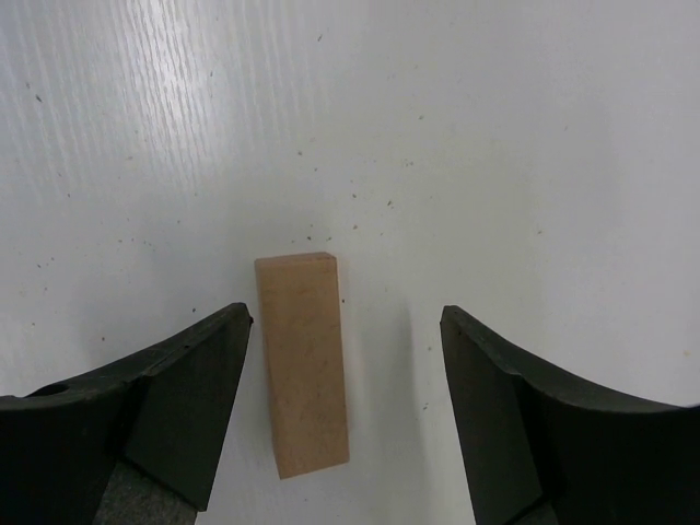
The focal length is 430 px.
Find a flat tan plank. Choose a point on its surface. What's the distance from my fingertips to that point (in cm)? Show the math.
Where the fingertips would meet: at (342, 314), depth ≈ 14.9 cm
Flat tan plank: at (302, 361), depth ≈ 16.5 cm
Forward = object depth − fingertip depth = 16.5 − 14.9 = 1.6 cm
Right of the fingertips ≈ -1.6 cm
Down from the fingertips ≈ 2.0 cm
Straight-line distance = √(forward² + right² + down²) = √(1.6² + (-1.6)² + 2.0²) = 3.0 cm
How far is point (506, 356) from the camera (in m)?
0.097
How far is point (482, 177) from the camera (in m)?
0.195
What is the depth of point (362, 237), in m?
0.182
